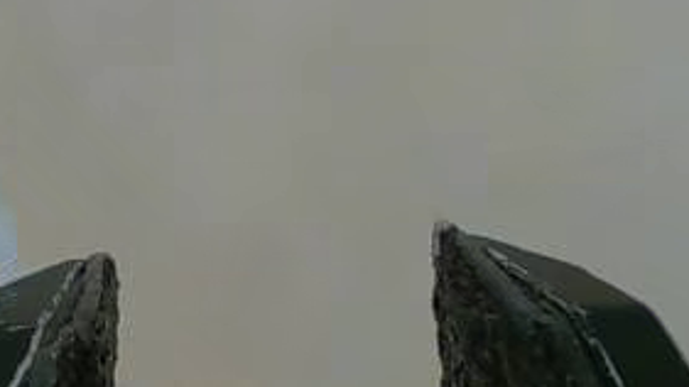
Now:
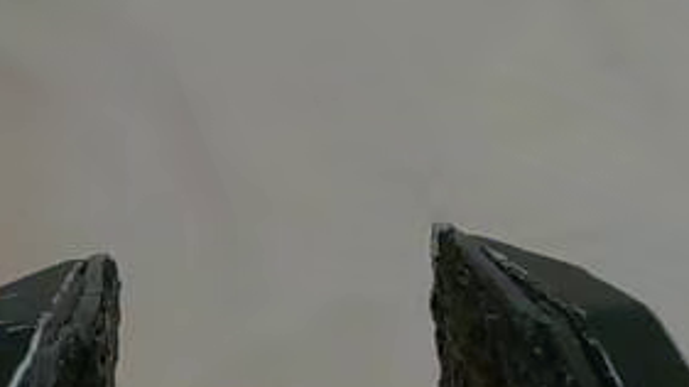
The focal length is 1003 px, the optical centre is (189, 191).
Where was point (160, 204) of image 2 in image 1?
out of view
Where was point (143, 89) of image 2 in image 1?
out of view
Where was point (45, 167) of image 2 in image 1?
out of view
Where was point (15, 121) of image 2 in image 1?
out of view
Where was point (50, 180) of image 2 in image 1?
out of view
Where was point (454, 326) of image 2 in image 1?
on the gripper
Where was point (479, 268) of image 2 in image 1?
on the gripper
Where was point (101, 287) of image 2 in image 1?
on the gripper
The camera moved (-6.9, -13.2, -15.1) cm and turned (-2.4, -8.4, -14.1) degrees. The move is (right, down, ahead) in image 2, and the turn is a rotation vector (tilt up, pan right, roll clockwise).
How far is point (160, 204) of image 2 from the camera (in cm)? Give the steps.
Same point in image 1: out of view, so can't triangulate
Depth ~ 48.7 cm
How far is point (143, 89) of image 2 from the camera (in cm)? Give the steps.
Same point in image 1: out of view, so can't triangulate
Depth ~ 53.7 cm
